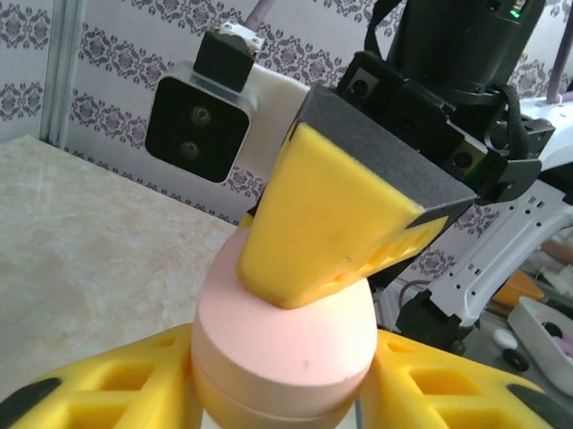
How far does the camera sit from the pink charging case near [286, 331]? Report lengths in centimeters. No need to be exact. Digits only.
7
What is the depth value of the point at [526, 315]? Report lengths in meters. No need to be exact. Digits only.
0.79
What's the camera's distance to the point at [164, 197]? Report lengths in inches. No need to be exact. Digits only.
28
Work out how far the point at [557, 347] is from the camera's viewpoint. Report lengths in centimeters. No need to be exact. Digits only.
70
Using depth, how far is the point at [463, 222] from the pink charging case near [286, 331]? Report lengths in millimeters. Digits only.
782
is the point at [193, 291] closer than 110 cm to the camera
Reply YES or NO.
YES
